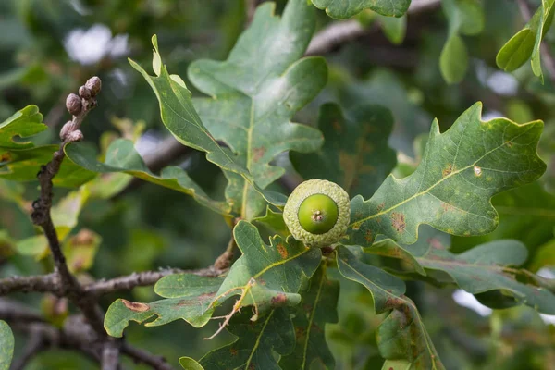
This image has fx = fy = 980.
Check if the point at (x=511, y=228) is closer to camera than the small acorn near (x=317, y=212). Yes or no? No
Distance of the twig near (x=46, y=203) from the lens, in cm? 26.9 centimetres
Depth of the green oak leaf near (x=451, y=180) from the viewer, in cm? 24.3 centimetres
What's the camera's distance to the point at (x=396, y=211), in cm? 25.1 centimetres
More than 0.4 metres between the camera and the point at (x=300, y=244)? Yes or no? No
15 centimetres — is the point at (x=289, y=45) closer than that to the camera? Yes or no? No
